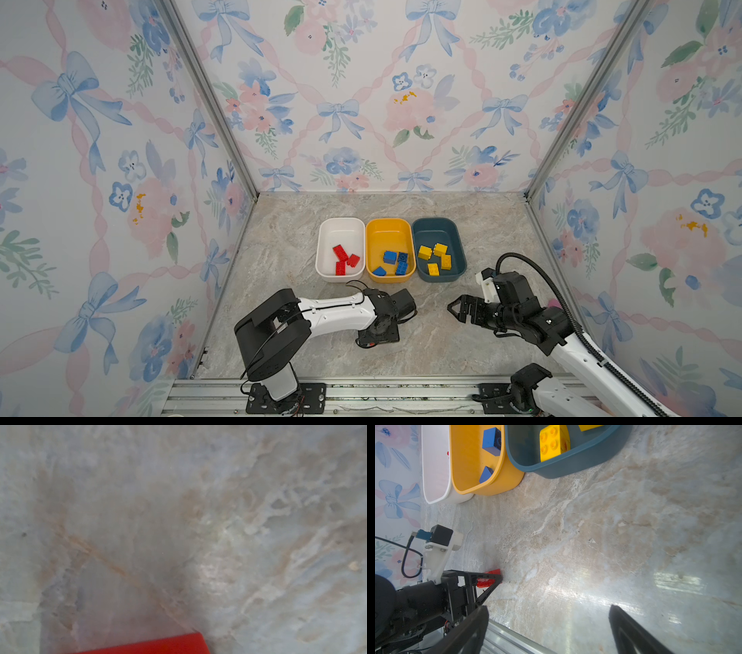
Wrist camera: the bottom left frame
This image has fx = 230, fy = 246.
Pixel (246,595) is at a depth of 9.4 cm.
Between pixel (70,557) and pixel (364,517), the greater distance from the camera belongs to pixel (364,517).
Measured point to point, pixel (239,635) and pixel (70,557) are 7.4 cm apart.
The vector from pixel (29,471) to pixel (296,434) has a length of 8.1 cm.
